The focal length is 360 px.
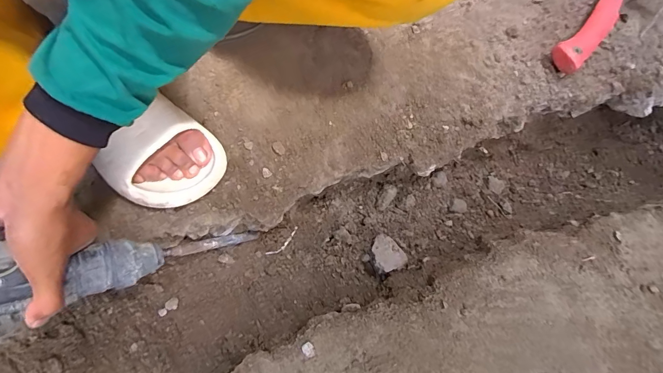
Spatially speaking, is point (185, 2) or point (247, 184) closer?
point (185, 2)

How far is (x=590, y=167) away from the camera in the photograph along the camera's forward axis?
0.599 metres

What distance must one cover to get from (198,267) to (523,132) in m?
0.497

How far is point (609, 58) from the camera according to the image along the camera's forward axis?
1.690ft

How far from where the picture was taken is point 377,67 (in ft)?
1.666

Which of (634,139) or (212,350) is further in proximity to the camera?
(634,139)

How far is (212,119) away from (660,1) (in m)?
0.695

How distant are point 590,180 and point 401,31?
38.6 centimetres

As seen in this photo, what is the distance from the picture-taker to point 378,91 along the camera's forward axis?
49.4 centimetres

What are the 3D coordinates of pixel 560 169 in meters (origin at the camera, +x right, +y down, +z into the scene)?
(0.379, -0.028, 0.599)

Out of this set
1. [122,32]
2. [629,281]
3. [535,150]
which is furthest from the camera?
[535,150]

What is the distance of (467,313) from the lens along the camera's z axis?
0.396 metres

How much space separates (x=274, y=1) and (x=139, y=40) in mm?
192

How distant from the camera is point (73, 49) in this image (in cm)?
25.6

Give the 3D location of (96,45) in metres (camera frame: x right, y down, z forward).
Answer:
(-0.163, -0.098, 0.252)

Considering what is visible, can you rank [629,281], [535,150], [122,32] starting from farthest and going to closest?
1. [535,150]
2. [629,281]
3. [122,32]

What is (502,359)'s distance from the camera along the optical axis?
38.0 centimetres

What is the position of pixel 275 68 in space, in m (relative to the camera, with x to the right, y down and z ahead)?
(-0.078, -0.164, 0.504)

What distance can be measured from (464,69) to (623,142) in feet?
1.087

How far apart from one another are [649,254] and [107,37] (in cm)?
58.2

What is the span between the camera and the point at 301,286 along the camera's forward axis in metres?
0.481

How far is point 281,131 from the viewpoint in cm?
46.9

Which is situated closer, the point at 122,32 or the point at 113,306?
the point at 122,32
